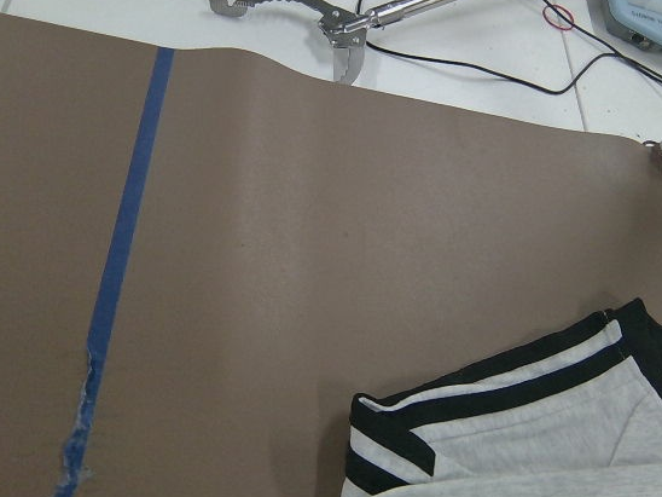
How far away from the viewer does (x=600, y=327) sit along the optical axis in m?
0.388

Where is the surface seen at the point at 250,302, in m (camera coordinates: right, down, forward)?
(-0.048, 0.032, 0.335)

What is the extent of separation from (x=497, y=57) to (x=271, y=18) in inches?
10.91

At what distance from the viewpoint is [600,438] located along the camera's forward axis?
1.093 feet

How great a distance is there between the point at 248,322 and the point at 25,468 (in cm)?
12.8

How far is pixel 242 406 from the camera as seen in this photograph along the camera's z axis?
30.8 cm

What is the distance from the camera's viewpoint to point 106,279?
1.025 feet

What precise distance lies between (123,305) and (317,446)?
0.131 metres

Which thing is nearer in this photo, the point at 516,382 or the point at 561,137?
the point at 516,382

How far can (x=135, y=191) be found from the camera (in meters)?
0.341

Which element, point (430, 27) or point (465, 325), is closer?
point (465, 325)

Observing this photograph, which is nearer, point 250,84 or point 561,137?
point 250,84

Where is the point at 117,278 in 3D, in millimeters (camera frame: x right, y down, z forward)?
(-119, 17, 315)

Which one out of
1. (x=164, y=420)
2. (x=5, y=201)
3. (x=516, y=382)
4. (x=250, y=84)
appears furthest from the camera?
(x=250, y=84)

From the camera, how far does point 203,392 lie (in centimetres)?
30.4

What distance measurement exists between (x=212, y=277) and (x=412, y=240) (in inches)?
5.66

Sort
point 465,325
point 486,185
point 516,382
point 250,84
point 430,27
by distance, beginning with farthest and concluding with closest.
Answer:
point 430,27 → point 486,185 → point 250,84 → point 465,325 → point 516,382

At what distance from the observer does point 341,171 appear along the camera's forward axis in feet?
1.315

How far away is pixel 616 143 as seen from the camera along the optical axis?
0.513 m

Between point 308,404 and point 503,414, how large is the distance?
11.6cm

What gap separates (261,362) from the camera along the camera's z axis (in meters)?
0.322

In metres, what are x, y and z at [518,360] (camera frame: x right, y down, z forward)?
(0.123, 0.073, 0.367)

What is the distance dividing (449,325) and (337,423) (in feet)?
0.341
